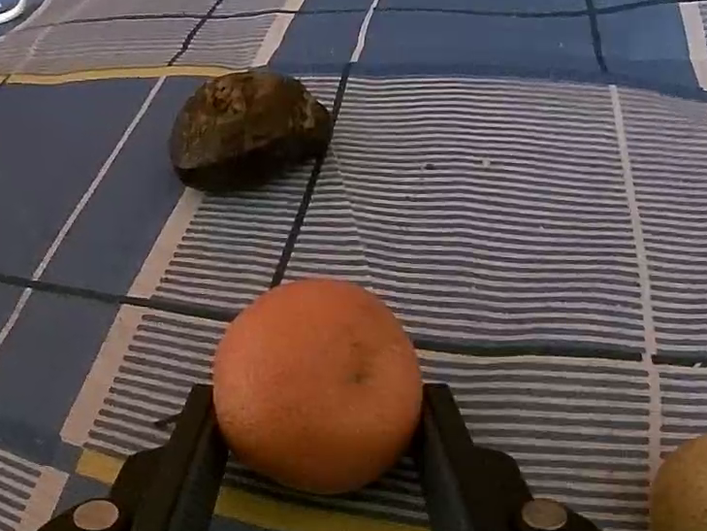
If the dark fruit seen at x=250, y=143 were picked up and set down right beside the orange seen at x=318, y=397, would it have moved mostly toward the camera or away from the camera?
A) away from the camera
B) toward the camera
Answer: B
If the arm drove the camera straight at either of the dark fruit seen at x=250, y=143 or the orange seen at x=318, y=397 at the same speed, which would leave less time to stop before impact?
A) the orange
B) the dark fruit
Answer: A
